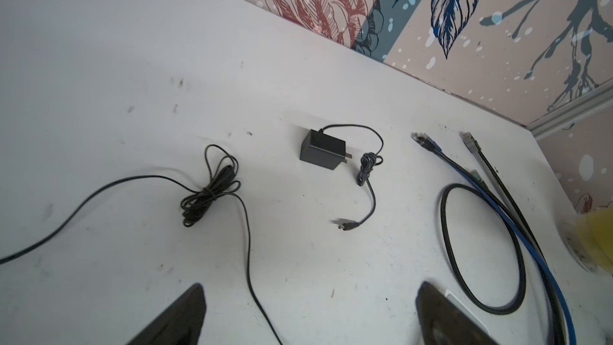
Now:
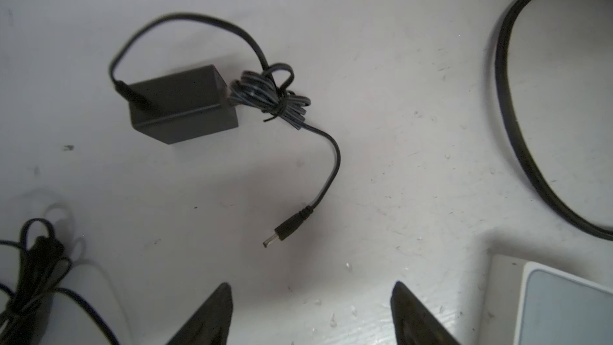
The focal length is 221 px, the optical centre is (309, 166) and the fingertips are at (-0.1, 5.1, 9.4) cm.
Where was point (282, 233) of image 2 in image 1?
[346, 227]
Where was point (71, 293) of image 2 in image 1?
[242, 198]
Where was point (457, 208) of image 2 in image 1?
[419, 259]
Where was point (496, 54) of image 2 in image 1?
[441, 201]
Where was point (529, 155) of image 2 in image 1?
[452, 251]
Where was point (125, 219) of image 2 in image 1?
[267, 182]
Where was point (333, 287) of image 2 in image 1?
[359, 269]
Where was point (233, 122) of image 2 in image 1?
[334, 167]
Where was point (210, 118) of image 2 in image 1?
[331, 159]
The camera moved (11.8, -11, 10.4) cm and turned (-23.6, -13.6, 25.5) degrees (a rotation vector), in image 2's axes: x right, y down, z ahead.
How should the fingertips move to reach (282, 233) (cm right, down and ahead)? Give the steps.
Same point in image 1: (346, 227)
Lens distortion: small
Without the rotation = (346, 227) rotated by (23.6, 13.6, -25.5) degrees = (406, 102)
Parallax in y = 102 - 233 = -131 px
Pixels from centre = 102 - 166 = -64 px
Depth = (focal length * move down - pixels from centre * move ahead) / parallax = (221 * (-11) - (-64) * 10.4) / (-131) = (-2431 - (-665.6)) / (-131) = -1765.4 / (-131) = 13.5 cm
Right of the camera ≈ -1.7 cm
Down from the camera ≈ 3.8 cm
From the fingertips = (right, down, depth) - fingertips = (-1.7, 3.8, 13.5) - (-0.1, 5.1, 9.4) = (-1.6, -1.3, 4.1) cm
Between the fingers? no
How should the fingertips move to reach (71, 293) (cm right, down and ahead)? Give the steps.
Same point in image 1: (242, 198)
Lens distortion: small
Without the rotation = (242, 198) rotated by (23.6, 13.6, -25.5) degrees = (295, 122)
Parallax in x = 295 - 71 = 224 px
Pixels from centre = 295 - 309 = -14 px
Depth = (focal length * move right - pixels from centre * move ahead) / parallax = (221 * 11.8 - (-14) * 10.4) / 224 = (2607.8 - (-145.6)) / 224 = 2753.4 / 224 = 12.3 cm
Right of the camera ≈ -13.3 cm
Down from the camera ≈ 6.7 cm
From the fingertips = (right, down, depth) - fingertips = (-13.3, 6.7, 12.3) - (-0.1, 5.1, 9.4) = (-13.2, 1.6, 2.9) cm
Between the fingers? no
